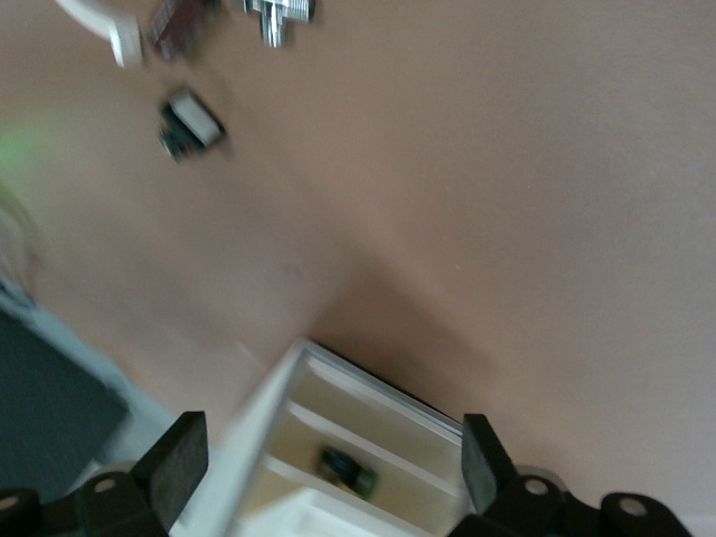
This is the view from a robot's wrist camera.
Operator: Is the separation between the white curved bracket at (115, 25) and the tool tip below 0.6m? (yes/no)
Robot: yes
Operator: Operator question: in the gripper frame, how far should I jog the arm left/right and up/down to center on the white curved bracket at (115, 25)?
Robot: left: 0.183m and up: 0.241m
